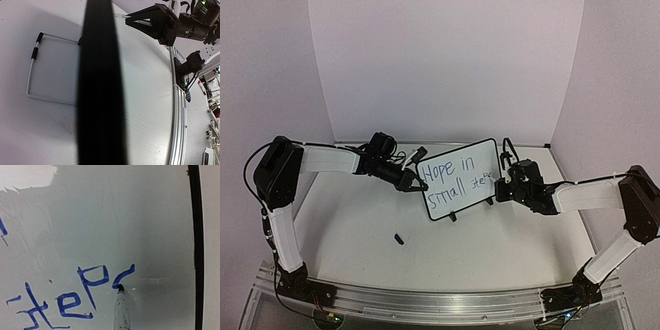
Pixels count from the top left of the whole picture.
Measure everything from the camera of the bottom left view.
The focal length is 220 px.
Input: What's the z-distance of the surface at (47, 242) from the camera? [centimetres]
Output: Approx. 11.7 cm.
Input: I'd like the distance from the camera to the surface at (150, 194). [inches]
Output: Approx. 4.3 in.
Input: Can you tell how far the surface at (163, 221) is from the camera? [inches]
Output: Approx. 4.5 in.
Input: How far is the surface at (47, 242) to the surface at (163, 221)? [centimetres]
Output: Approx. 6.3 cm.
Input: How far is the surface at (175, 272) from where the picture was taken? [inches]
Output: Approx. 5.0 in.
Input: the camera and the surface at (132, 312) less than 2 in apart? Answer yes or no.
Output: No.
